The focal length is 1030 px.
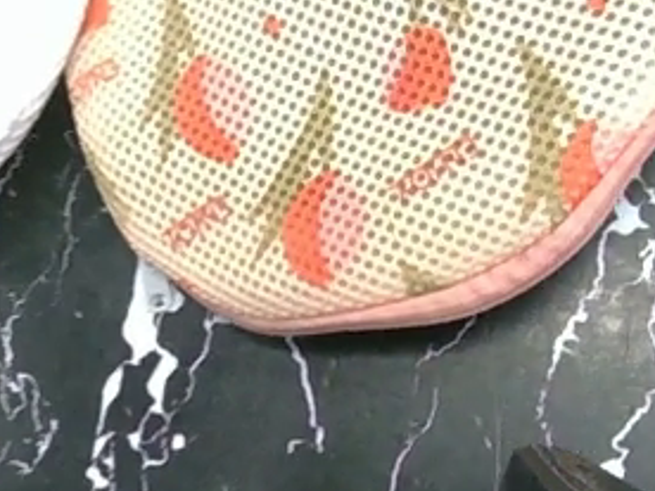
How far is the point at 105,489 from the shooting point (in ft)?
0.992

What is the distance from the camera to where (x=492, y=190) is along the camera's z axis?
9.51 inches

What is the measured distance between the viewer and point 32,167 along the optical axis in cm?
32.5

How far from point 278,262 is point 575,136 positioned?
76 mm

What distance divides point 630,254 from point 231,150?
0.363ft

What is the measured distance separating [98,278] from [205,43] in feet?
0.275

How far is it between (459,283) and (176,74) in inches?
3.80

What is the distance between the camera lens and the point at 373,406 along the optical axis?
0.954ft

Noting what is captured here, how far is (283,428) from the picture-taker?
295 millimetres

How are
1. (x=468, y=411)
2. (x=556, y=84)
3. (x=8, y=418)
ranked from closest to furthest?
(x=556, y=84) < (x=468, y=411) < (x=8, y=418)

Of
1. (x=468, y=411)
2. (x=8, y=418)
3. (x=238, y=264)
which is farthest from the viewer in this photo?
(x=8, y=418)

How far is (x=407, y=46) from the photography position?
0.256 m

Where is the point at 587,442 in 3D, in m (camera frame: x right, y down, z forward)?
(0.069, 0.053, 0.278)

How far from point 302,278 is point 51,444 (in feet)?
0.357

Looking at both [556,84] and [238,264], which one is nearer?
[556,84]

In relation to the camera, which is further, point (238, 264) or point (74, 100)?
point (74, 100)

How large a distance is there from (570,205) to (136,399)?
142mm

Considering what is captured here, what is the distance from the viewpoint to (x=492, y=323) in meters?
0.288

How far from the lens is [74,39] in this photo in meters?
0.286

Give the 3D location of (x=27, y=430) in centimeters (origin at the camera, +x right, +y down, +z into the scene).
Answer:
(-9.3, 5.7, 31.1)

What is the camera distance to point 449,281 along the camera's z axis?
0.791 ft

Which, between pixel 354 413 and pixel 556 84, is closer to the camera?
pixel 556 84

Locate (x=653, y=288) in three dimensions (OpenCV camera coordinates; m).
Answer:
(0.087, 0.012, 0.281)
